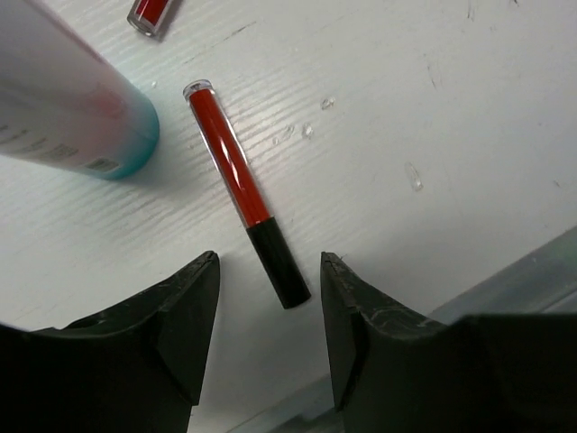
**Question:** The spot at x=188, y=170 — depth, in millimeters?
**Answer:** Roughly 160 mm.

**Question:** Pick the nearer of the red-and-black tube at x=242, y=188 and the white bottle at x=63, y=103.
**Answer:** The white bottle.

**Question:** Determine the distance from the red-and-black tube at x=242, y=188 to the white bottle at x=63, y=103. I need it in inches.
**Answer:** Around 3.0 in, point to point.

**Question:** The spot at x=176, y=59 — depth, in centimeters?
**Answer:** That's 16.1 cm.

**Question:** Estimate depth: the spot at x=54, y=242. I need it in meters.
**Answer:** Its depth is about 0.159 m.

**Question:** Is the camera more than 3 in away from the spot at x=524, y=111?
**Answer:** Yes

